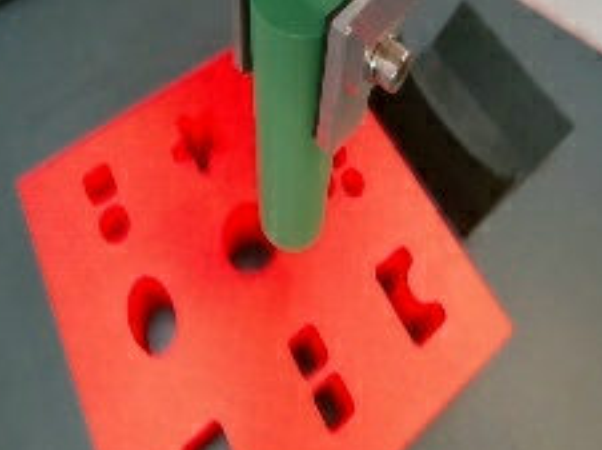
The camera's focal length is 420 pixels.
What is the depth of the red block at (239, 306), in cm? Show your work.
True span ≈ 22.5 cm
Endpoints: (82, 405), (421, 194)
Span in the image = √((421 - 82)² + (405 - 194)²) = 399 px
Distance = focal length · true span / span in the image = 420 · 22.5 / 399 = 23.7 cm
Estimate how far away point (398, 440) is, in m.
0.223
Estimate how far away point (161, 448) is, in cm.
21.8
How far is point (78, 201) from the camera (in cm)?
26.8
